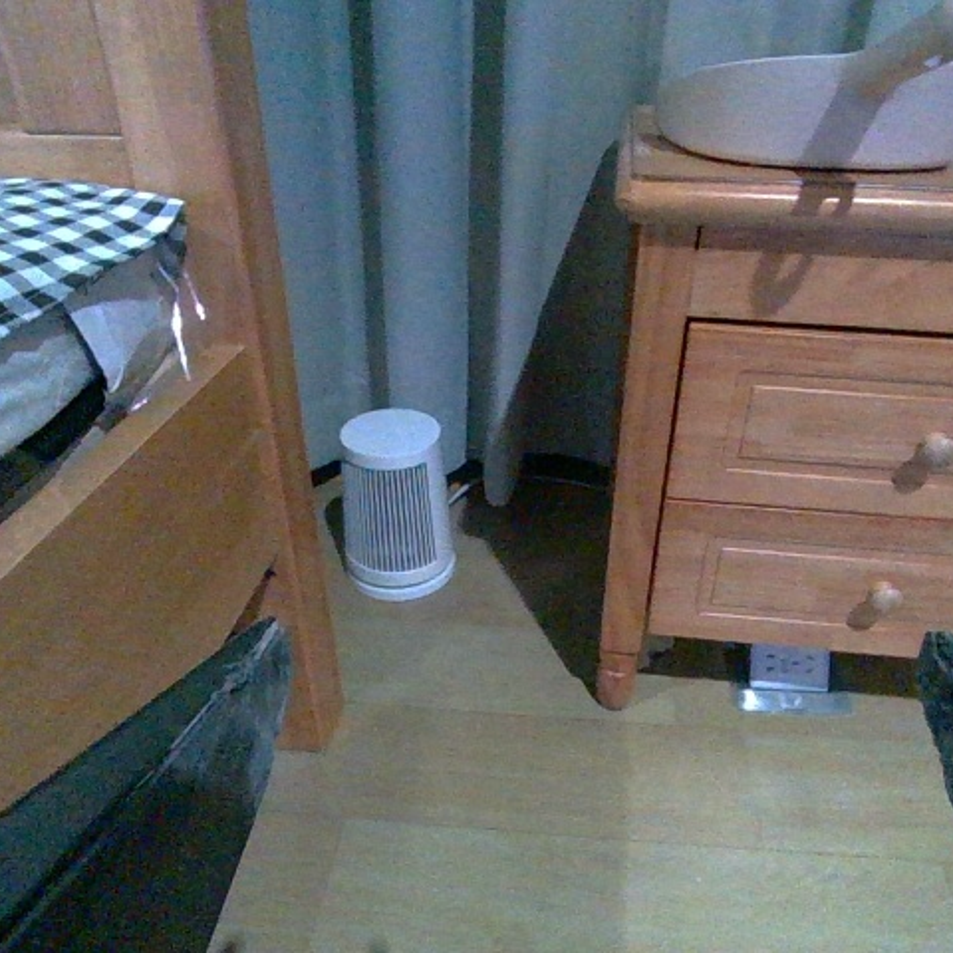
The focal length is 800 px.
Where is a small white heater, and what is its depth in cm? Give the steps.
Position in the image: (396, 503)
Edges: (381, 409), (405, 600)
Apparent span = √((405 - 381)² + (600 - 409)²) = 193 px
True span ≈ 21.8 cm
Distance from the camera = focal length · true span / apparent span = 800 · 21.8 / 193 = 90.4 cm
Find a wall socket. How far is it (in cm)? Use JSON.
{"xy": [789, 666], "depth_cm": 80.5}
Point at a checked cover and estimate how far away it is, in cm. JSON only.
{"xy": [6, 247], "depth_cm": 34.6}
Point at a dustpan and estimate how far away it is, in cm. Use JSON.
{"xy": [820, 110], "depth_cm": 50.3}
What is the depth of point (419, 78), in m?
0.779
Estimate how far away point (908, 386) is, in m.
0.560
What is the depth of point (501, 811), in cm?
69.0
